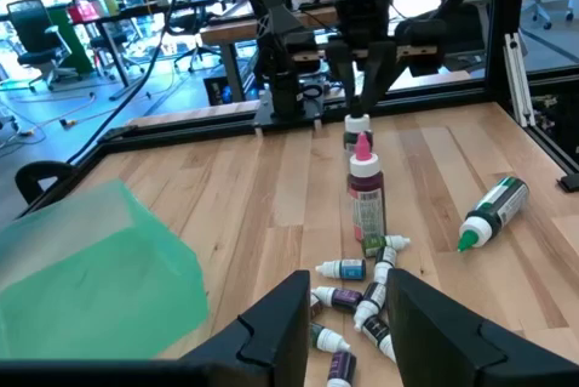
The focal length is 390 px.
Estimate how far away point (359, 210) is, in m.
0.393
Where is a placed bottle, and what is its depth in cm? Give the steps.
Pixel: (504, 199)
Endpoints: (477, 203), (501, 227)
Size in pixels = √((501 - 477)² + (227 - 203)²) = 34 px
Real size ≈ 3.2 cm
Distance from the camera = focal length × real size / size in pixels = 390 × 3.2 / 34 = 36.7 cm
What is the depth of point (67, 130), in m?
3.539
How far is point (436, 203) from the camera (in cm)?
46.2
